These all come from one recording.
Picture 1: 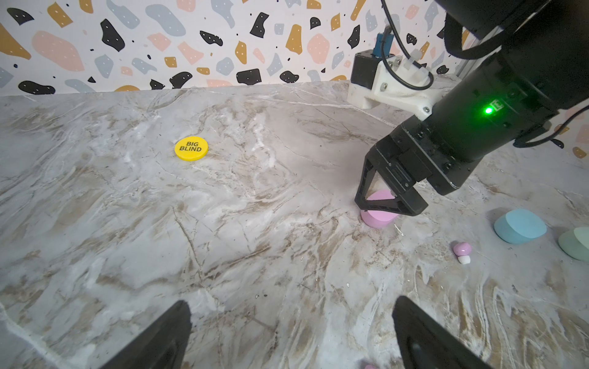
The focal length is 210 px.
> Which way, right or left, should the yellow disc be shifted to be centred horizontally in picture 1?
Right.
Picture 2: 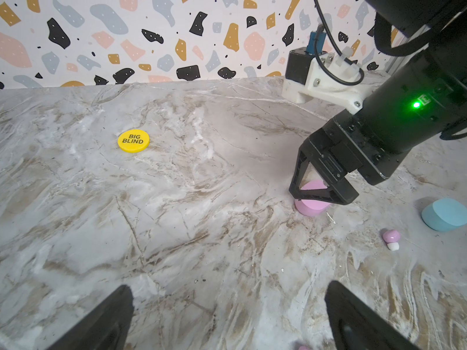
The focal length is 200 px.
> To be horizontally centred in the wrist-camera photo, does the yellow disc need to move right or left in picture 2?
Right.
